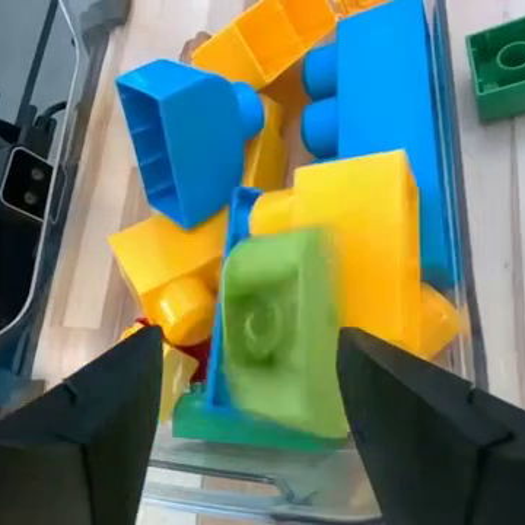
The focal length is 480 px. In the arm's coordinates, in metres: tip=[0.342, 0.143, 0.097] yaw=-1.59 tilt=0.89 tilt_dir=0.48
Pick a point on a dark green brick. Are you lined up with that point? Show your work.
Dark green brick: at (521, 60)
Going straight down, the gripper lands at: (284, 360)
Gap right in the picture ≈ 0.082 m
Gap up in the picture ≈ 0.129 m
Picture right, in the arm's axes = (cos(yaw), sin(yaw)) = (cos(-1.59), sin(-1.59)) = (-0.019, -1.000)
Picture up, in the arm's axes = (-sin(yaw), cos(yaw)) = (1.000, -0.019)
Move = gap right × picture right + gap up × picture up = 0.082 × (-0.019, -1.000) + 0.129 × (1.000, -0.019) = (0.127, -0.084) m
New position = tip + move = (0.342, 0.143) + (0.127, -0.084) = (0.469, 0.059) m
Length of the move = √(0.127² + (-0.084)²) = 0.152 m
Lined up (within 0.02 m)? 0.152 ≥ 0.02, so no
